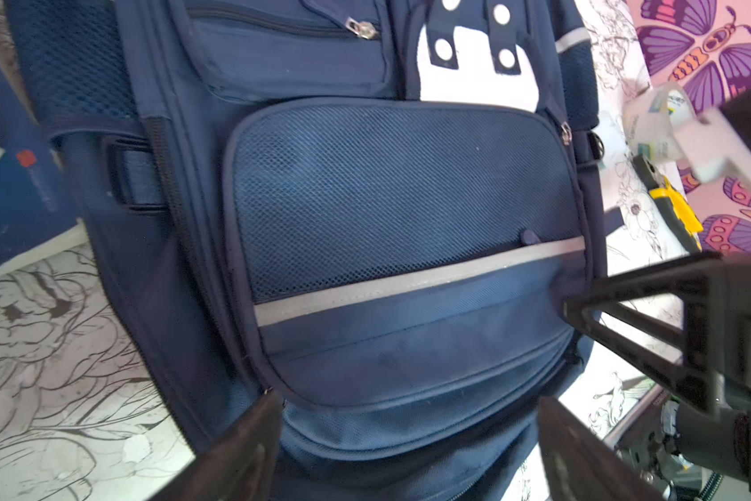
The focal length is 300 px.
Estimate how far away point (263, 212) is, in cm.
14.5
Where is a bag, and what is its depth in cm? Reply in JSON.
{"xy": [331, 151], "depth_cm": 16.0}
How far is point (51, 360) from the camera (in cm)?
14.2
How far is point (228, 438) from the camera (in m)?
0.08
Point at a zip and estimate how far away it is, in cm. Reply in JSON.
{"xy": [203, 9], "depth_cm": 14.5}
